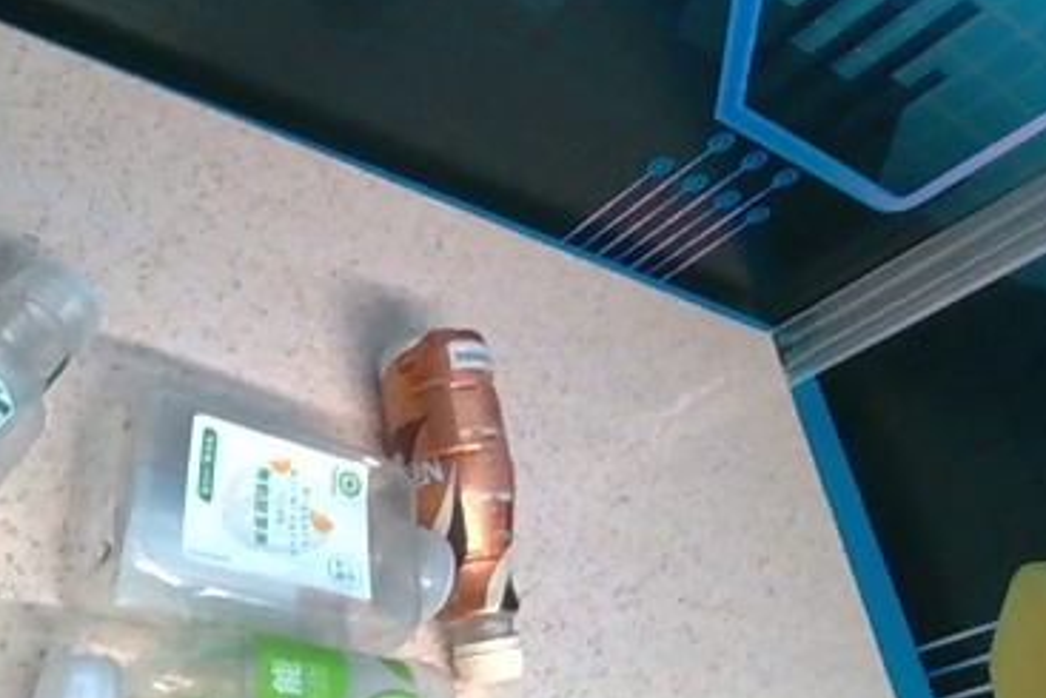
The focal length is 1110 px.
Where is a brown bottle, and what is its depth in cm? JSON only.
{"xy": [443, 417], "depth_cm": 53.4}
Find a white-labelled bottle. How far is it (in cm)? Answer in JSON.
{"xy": [252, 522], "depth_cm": 42.9}
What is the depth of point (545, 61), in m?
0.657
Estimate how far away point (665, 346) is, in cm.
79.9
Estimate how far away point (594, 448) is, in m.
0.680
